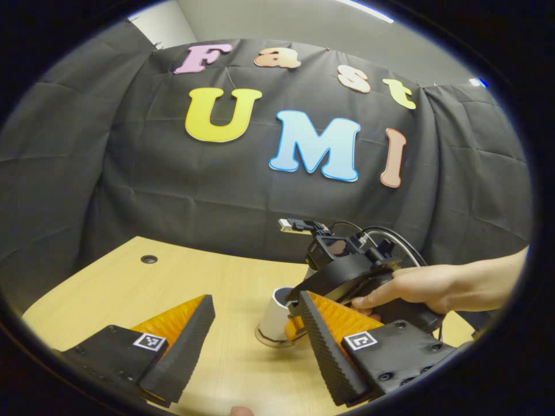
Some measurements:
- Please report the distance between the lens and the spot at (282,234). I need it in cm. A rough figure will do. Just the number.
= 80
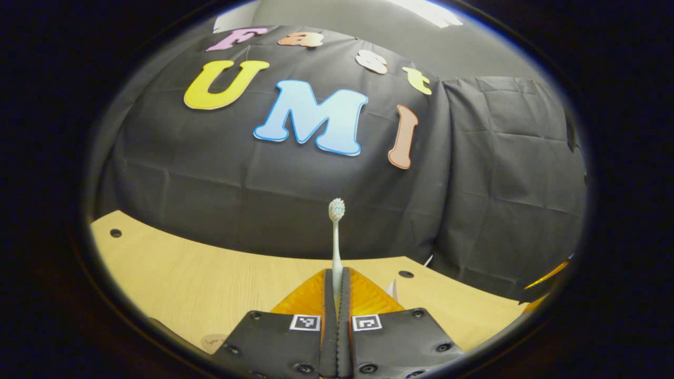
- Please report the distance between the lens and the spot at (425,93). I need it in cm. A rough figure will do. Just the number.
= 83
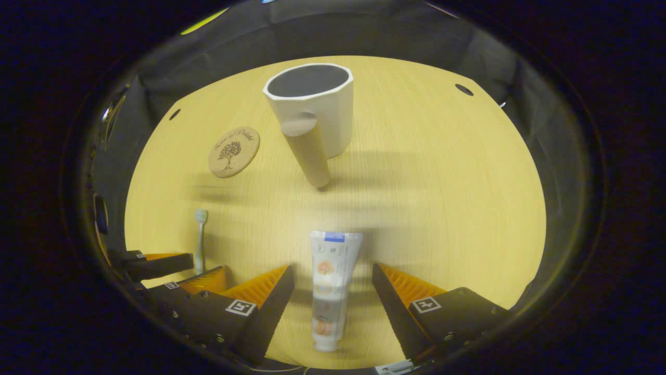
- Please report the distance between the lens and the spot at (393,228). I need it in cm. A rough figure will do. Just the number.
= 15
